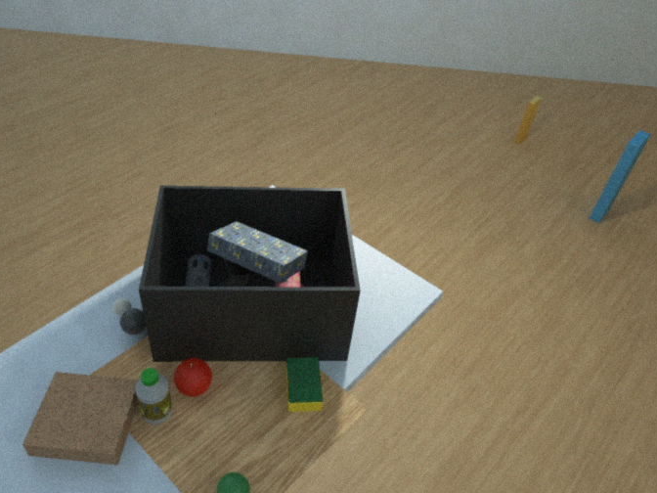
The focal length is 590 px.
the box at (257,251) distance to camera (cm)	112.3
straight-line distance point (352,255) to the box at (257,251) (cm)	18.4
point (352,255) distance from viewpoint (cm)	114.5
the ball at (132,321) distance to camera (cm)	119.4
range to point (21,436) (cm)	104.7
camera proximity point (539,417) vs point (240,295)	point (240,295)
